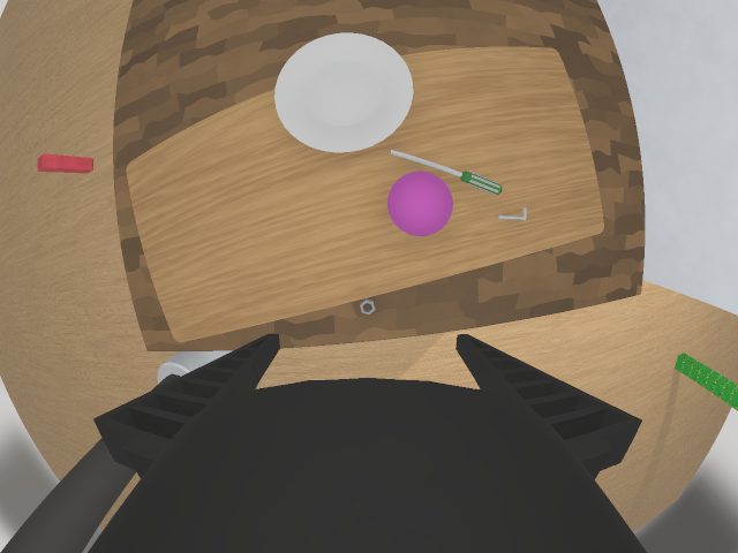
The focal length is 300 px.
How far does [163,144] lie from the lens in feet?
0.994

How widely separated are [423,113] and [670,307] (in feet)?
6.274

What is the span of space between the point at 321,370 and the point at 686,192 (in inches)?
48.89

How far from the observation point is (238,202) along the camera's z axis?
0.322 metres

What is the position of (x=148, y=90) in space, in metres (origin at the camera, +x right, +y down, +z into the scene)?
(-0.320, -0.269, 0.284)

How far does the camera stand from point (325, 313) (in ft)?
1.157

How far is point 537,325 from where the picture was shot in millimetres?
1095

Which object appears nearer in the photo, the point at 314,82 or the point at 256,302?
the point at 314,82

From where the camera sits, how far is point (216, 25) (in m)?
0.267

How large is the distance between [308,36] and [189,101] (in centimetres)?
17.5

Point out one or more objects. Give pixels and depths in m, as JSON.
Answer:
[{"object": "screwdriver", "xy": [464, 175], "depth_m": 0.304}, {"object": "nut", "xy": [367, 311], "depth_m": 0.345}, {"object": "hex key", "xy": [513, 217], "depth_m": 0.321}, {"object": "plate", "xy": [344, 92], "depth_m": 0.292}, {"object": "ball", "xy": [420, 203], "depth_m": 0.259}]

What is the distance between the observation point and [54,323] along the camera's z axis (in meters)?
1.117

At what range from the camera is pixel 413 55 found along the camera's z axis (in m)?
0.284

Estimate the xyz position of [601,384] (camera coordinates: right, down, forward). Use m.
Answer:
(1.246, 0.578, 1.175)

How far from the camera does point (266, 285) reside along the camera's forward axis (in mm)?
344

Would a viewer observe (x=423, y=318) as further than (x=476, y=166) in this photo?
Yes

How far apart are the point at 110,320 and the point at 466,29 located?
175.7 cm
